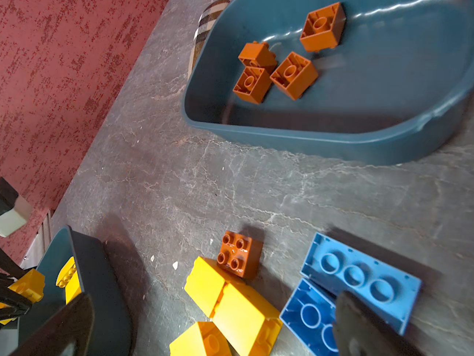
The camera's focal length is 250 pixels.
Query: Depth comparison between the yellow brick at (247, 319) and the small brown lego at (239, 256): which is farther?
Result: The small brown lego.
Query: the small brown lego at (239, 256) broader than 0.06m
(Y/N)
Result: N
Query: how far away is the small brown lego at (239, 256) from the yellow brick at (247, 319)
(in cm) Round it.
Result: Approximately 5cm.
